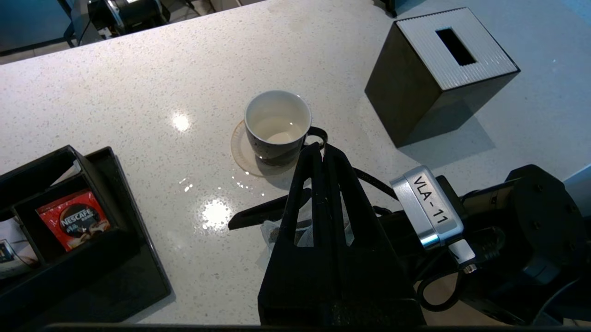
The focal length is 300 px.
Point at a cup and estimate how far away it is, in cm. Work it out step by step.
Pixel: (278, 114)
Edges: (249, 140), (310, 111)
Apparent size = sqrt((310 - 249)**2 + (140 - 111)**2) = 68 px
True size ~ 9.4 cm
Depth = focal length * true size / apparent size = 300 * 9.4 / 68 = 41.5 cm
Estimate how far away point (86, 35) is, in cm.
129.4
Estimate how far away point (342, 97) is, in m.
0.554
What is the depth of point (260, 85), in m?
0.551
